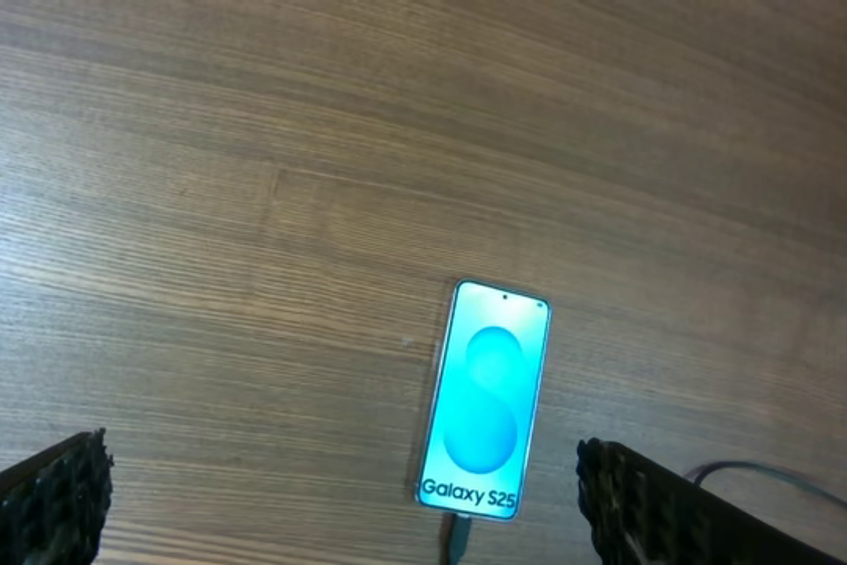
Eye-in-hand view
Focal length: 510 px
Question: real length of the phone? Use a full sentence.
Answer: The longest measurement of the phone is around 14.5 centimeters.

